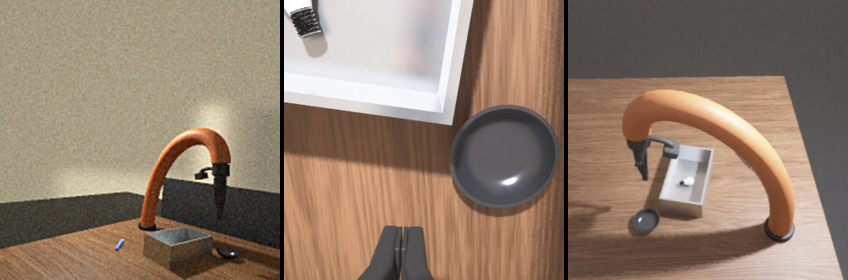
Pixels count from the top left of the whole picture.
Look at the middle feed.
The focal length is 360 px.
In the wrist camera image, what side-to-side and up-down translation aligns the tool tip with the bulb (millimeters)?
left 75 mm / up 100 mm

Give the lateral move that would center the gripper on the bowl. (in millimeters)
right 72 mm

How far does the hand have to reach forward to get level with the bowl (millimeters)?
approximately 141 mm

